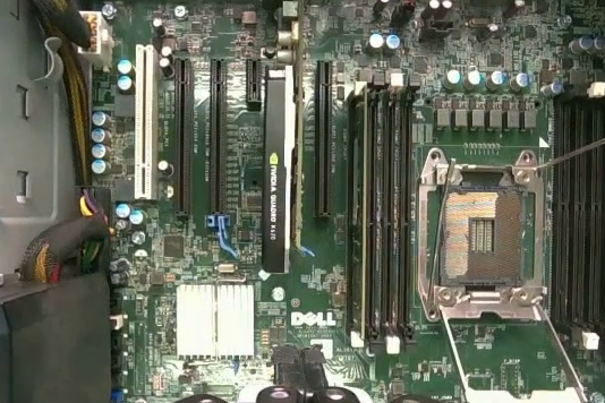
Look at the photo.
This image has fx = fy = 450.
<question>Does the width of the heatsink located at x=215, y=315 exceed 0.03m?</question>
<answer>yes</answer>
